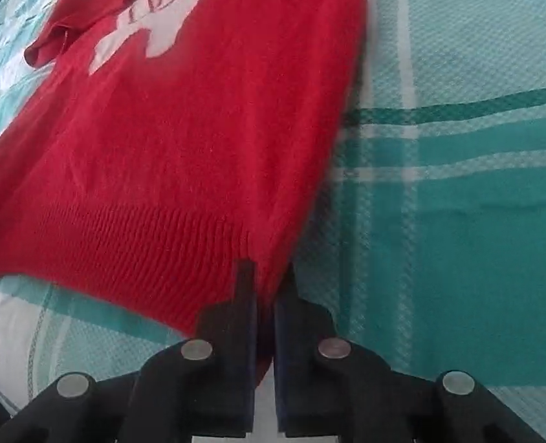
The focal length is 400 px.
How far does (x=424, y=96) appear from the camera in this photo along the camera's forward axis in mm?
136

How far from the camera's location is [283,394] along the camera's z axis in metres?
0.077

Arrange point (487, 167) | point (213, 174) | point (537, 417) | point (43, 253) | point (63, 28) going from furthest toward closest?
point (63, 28) → point (43, 253) → point (213, 174) → point (487, 167) → point (537, 417)

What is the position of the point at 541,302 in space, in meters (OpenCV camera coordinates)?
(0.081, 0.028, 0.100)

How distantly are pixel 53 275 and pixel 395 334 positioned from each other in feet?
0.596

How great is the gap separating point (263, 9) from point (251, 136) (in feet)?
0.295

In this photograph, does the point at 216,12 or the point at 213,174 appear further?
the point at 216,12

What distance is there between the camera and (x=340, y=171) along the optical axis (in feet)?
0.470

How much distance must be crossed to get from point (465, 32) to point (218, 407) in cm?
15.6

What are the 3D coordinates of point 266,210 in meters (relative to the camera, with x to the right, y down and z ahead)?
(-0.002, -0.004, 0.140)

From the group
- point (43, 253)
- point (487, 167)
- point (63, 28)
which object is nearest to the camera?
point (487, 167)

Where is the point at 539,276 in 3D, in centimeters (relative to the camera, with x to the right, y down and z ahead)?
(8.1, 2.0, 10.2)

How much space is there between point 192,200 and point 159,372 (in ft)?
0.314

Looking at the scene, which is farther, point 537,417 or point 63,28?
point 63,28

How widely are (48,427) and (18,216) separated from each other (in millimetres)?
244

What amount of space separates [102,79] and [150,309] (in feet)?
0.629

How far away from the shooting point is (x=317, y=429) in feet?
0.241

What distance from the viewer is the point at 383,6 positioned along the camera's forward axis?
0.528ft

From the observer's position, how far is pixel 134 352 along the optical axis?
0.169m

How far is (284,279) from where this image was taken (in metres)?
0.117

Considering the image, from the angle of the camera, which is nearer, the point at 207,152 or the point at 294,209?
the point at 294,209

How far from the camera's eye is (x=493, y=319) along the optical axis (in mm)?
107

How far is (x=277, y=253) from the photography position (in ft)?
0.406
